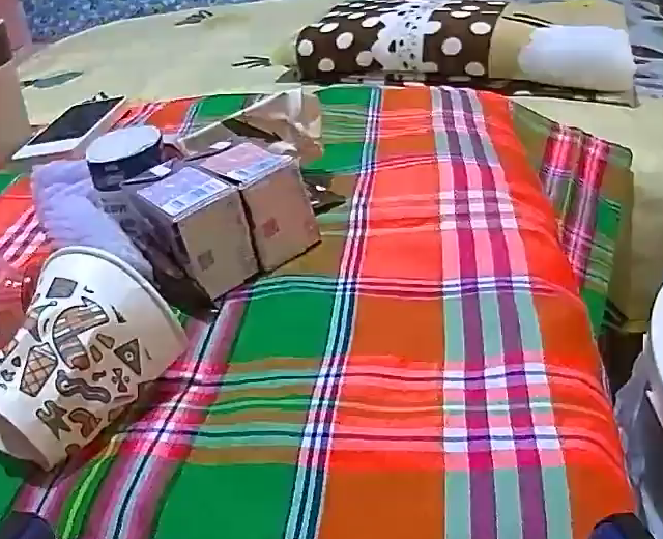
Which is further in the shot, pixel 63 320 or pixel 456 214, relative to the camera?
pixel 456 214

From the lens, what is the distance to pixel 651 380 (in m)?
0.251

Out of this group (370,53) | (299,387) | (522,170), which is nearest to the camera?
(299,387)

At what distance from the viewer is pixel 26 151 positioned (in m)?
0.532

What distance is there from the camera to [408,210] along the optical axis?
36.5cm

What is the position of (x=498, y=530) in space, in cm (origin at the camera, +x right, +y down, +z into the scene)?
(5.5, 8.3, 18.8)

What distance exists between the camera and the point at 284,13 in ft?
4.389

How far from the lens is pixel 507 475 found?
0.206 m

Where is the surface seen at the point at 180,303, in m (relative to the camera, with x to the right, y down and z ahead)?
(-0.075, 0.016, 0.311)

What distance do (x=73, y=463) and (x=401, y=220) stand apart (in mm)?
218

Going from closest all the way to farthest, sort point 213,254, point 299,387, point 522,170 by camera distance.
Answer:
1. point 299,387
2. point 213,254
3. point 522,170

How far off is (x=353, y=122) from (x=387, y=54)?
41.1cm

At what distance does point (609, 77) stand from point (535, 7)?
17.6 cm

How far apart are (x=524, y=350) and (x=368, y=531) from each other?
110 mm

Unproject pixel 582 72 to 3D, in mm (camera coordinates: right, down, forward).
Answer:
(328, -265, 768)

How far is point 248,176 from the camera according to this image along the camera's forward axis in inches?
12.07

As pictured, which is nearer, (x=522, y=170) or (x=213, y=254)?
(x=213, y=254)

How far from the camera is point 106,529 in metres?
0.195

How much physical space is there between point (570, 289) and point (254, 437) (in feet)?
0.574

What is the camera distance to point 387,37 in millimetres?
847

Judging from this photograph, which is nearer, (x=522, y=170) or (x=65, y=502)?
(x=65, y=502)

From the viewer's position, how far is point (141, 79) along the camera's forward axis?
3.442 feet

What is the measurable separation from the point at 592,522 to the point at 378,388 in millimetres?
100
